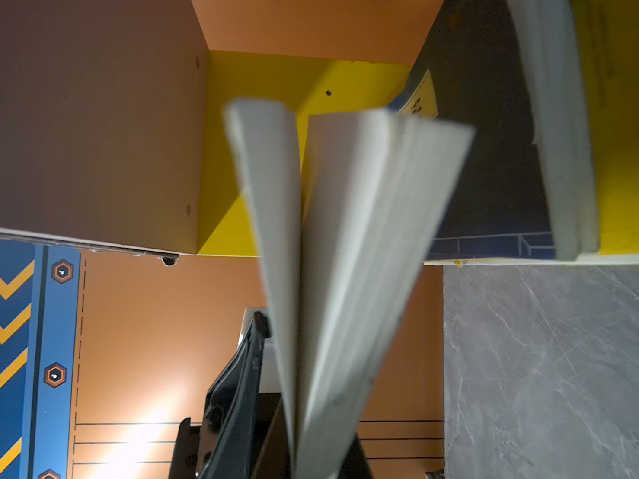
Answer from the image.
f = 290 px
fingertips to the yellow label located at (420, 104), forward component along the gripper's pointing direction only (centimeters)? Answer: Roughly 17.2 cm ahead of the tips.
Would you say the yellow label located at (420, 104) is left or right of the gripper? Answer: Right, no doubt.
